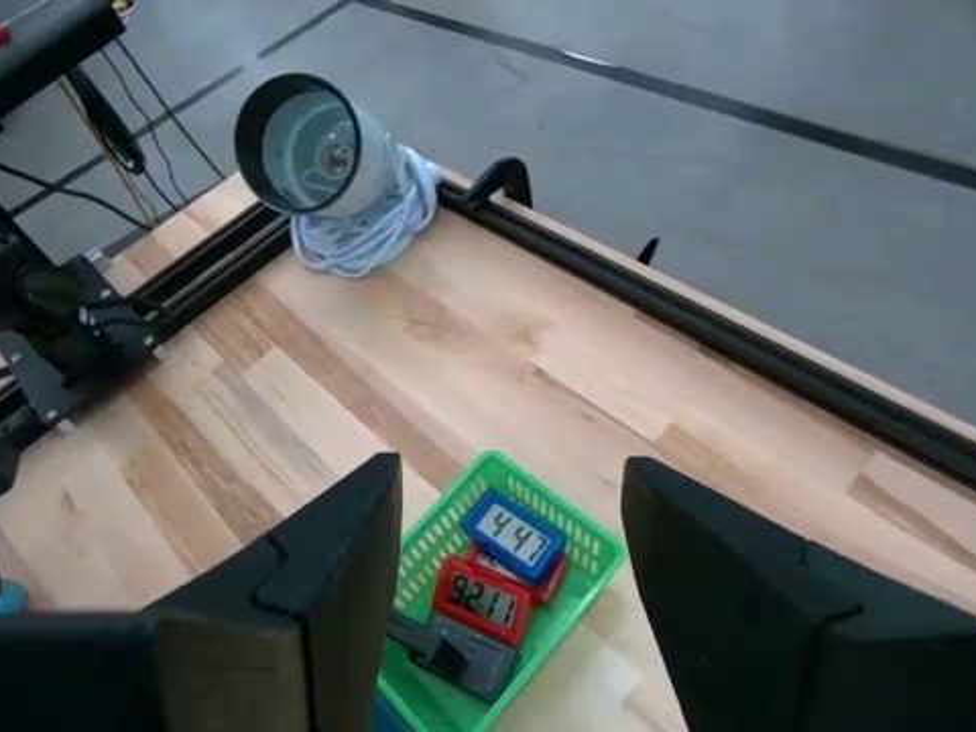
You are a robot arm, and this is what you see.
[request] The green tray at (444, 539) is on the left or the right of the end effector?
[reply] Left
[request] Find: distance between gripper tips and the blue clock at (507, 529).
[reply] Approx. 33.7 centimeters
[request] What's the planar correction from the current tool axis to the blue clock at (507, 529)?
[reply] 2.4 centimeters right and 19.4 centimeters down
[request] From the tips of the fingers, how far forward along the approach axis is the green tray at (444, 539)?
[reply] Approx. 27.7 centimeters
